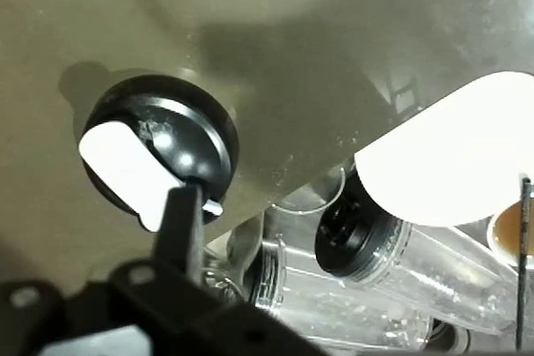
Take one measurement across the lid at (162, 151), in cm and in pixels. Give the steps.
True span: about 9.4 cm
Edges: (98, 101), (223, 198)
Span in the image = sqrt((223 - 98)^2 + (198 - 101)^2) = 158 px
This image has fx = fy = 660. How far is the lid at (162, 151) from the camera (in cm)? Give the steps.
Depth = focal length * true span / span in the image = 660 * 9.4 / 158 = 39.3 cm
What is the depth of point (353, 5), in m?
0.36
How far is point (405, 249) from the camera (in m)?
0.58
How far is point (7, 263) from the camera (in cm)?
48.5
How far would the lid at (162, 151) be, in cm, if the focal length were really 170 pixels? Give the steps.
Depth = focal length * true span / span in the image = 170 * 9.4 / 158 = 10.1 cm
